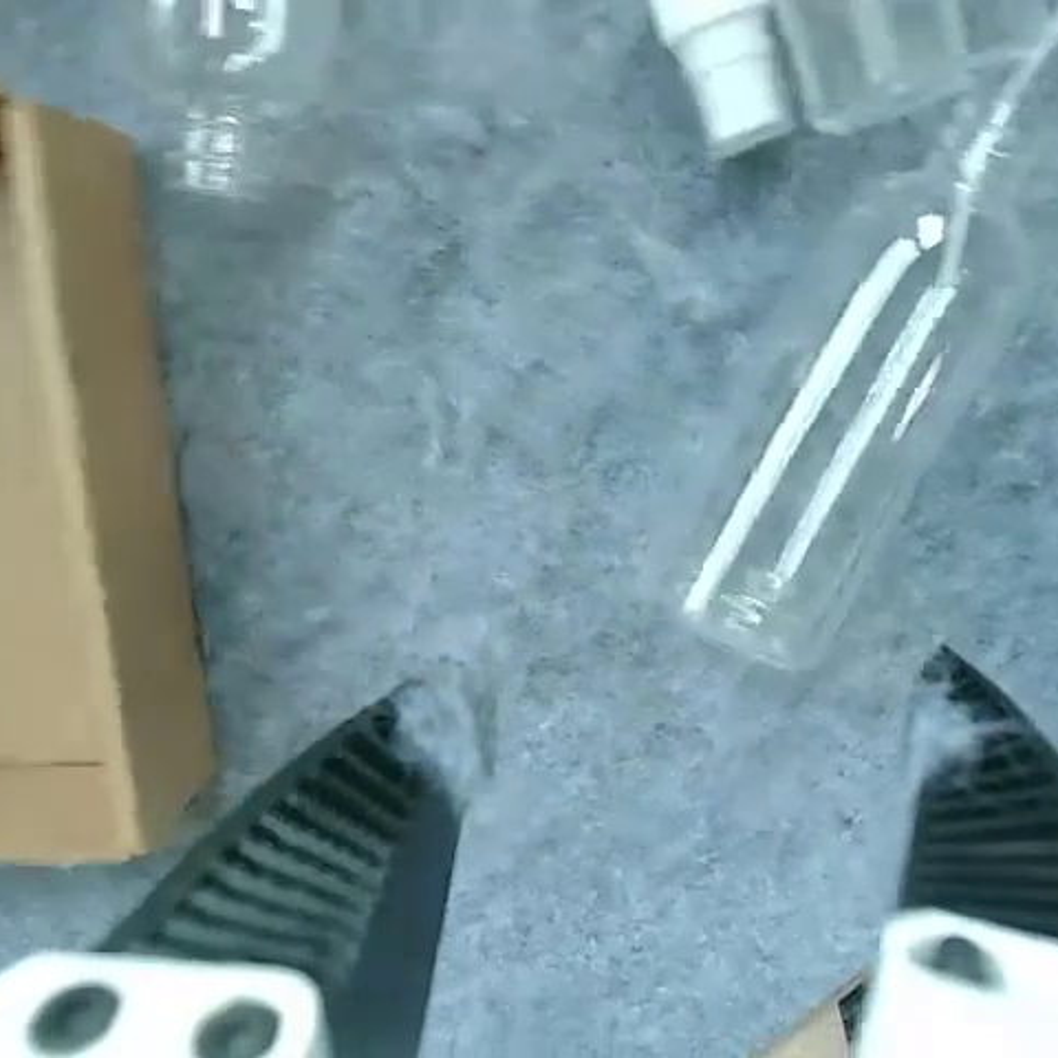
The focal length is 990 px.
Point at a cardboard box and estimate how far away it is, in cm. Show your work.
Location: (71, 441)
Edges: (26, 102), (26, 860)
Span in pixels = 860 - 102 = 758 px
Physical span: about 15.5 cm
Depth = focal length * physical span / span in pixels = 990 * 15.5 / 758 = 20.2 cm
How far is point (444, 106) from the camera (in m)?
0.21
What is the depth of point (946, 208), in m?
0.20
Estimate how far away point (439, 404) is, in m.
0.23
